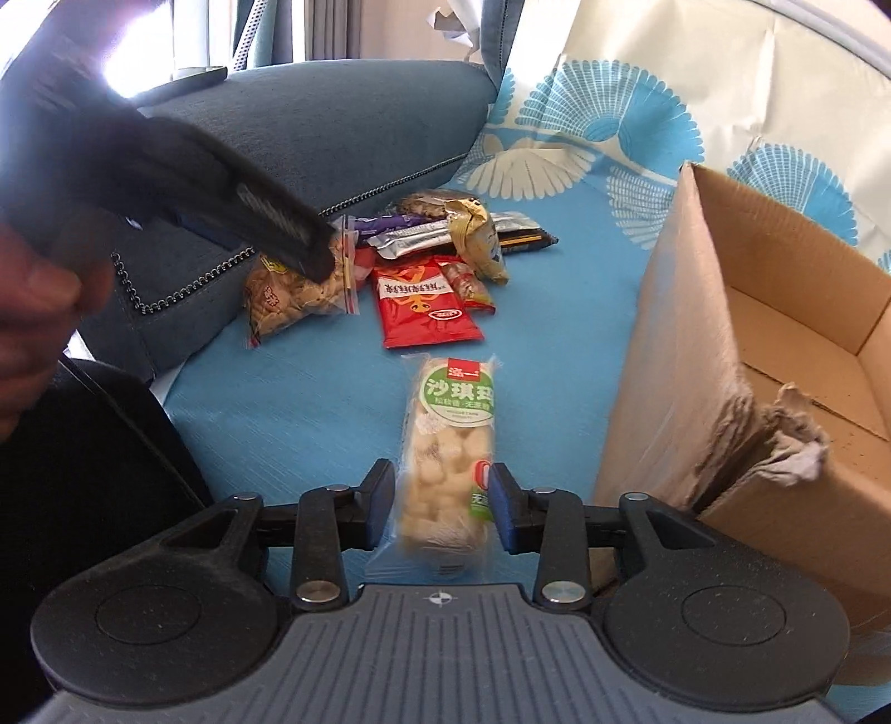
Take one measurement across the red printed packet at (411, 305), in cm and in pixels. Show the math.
True span ~ 5.7 cm
Endpoints: (379, 311), (459, 298)
Apparent span = sqrt((459 - 379)**2 + (311 - 298)**2) = 81 px
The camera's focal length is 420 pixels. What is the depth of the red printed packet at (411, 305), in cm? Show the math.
Depth = focal length * true span / apparent span = 420 * 5.7 / 81 = 29.6 cm
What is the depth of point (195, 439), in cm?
19.8
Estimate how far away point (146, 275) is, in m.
0.196
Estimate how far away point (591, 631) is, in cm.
4.7
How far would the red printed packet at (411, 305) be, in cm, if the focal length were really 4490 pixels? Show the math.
Depth = focal length * true span / apparent span = 4490 * 5.7 / 81 = 316.0 cm
